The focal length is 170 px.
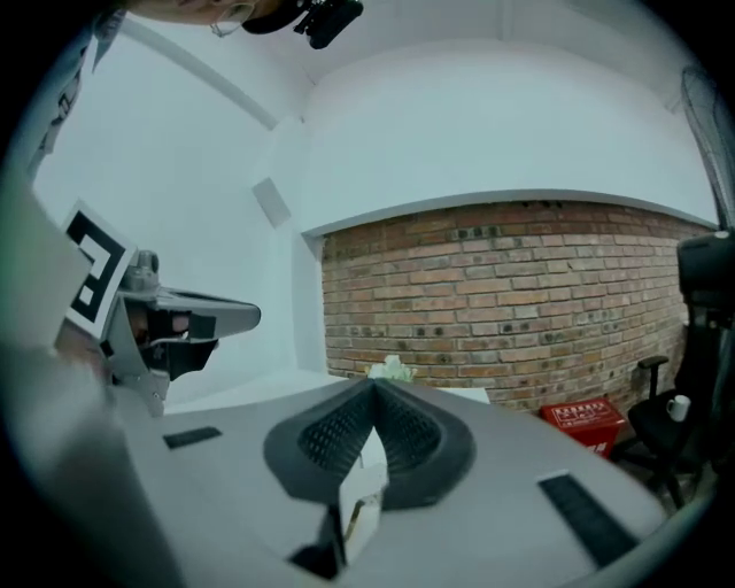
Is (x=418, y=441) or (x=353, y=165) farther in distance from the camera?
(x=353, y=165)

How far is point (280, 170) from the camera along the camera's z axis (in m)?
0.72

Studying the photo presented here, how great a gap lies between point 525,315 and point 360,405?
2.640 ft

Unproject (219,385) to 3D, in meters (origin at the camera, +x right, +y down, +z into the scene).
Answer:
(-0.602, 0.371, 0.509)

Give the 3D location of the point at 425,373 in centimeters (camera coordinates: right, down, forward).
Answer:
(23.9, 36.4, 71.1)

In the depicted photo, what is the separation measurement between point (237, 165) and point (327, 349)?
1.07 metres

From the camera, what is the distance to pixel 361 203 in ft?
2.34

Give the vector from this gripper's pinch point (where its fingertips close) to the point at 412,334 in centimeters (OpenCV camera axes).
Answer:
(19.0, 13.7, 64.0)

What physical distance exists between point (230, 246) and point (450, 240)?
3.185ft

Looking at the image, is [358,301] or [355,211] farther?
[358,301]

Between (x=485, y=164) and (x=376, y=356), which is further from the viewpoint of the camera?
(x=376, y=356)

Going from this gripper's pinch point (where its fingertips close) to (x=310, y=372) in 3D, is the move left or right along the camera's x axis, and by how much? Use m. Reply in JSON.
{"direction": "left", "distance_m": 0.254}

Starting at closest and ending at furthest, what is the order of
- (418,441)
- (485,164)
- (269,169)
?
1. (418,441)
2. (485,164)
3. (269,169)

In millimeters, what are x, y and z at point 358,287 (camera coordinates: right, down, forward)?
(-63, -22, 860)

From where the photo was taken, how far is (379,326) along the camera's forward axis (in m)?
0.81

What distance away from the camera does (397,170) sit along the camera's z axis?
0.66 m

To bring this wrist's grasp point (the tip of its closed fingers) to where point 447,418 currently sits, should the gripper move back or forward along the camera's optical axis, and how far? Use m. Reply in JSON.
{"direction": "back", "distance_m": 0.049}

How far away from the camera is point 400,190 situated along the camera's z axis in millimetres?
652

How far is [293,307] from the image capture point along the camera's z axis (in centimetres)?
76.4

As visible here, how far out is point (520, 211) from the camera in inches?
23.34

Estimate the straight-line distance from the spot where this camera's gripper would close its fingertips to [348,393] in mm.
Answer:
21

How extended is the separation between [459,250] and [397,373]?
0.56 meters

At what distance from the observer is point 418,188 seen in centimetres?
62.5

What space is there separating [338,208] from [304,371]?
0.75 metres

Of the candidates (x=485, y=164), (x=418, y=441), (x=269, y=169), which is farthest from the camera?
(x=269, y=169)

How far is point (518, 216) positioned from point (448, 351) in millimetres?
680

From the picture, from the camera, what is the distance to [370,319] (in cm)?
82.6
